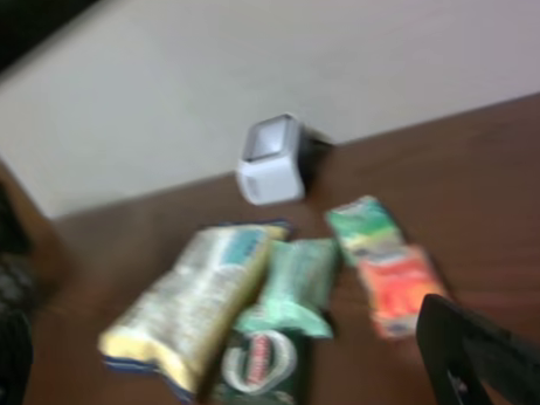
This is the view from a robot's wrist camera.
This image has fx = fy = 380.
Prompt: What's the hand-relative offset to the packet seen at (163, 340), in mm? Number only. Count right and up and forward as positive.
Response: [-47, -183, 182]

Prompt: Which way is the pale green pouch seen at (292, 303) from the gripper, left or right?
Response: right

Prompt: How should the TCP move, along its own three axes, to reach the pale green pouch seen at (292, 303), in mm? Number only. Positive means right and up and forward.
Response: [64, -140, 180]

